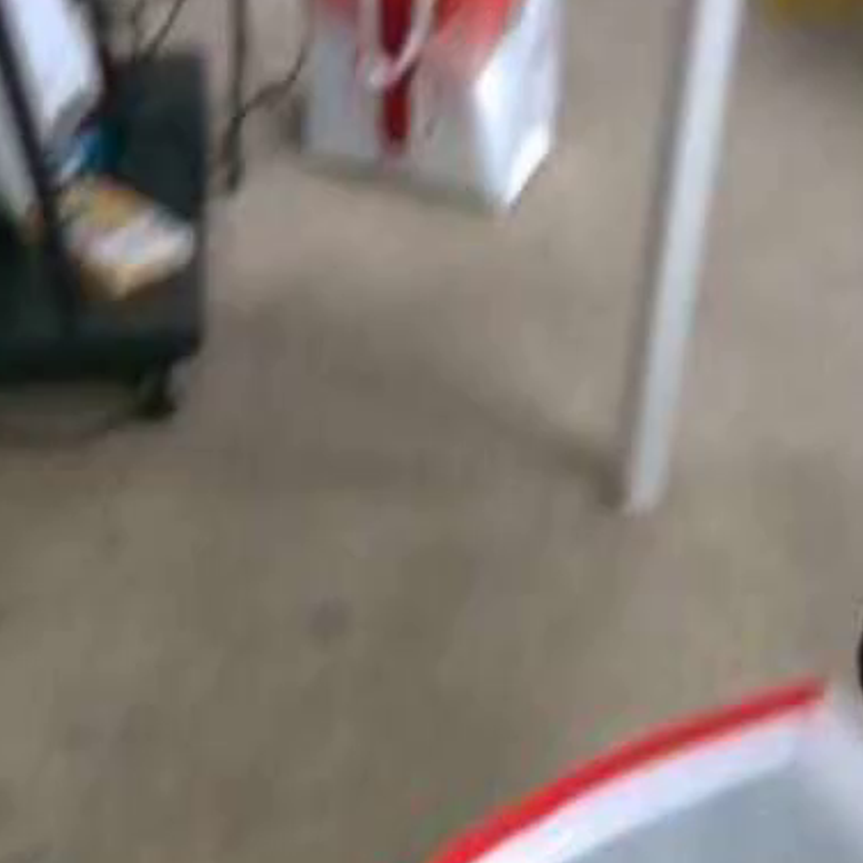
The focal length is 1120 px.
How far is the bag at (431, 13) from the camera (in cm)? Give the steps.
Physical size ~ 30.9 cm
Edge pixels: (312, 11), (558, 16)
Size in the image = sqrt((558 - 312)**2 + (16 - 11)**2) = 246 px
Depth = focal length * physical size / size in the image = 1120 * 30.9 / 246 = 140.7 cm
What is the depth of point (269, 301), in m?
1.249
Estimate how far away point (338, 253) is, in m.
1.328
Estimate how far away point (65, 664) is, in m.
0.861
